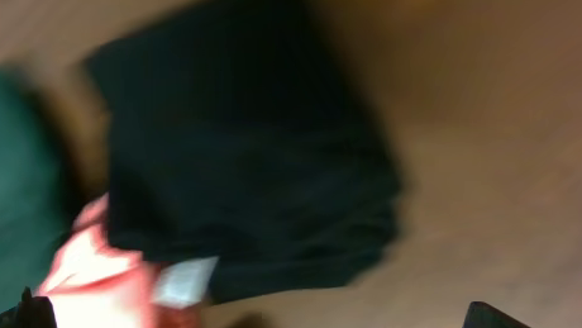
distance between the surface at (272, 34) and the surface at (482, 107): 11.7 cm
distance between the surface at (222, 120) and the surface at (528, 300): 17.7 cm
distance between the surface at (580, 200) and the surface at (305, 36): 15.9 cm
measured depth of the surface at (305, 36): 23.4 cm
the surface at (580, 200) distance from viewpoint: 20.3 cm
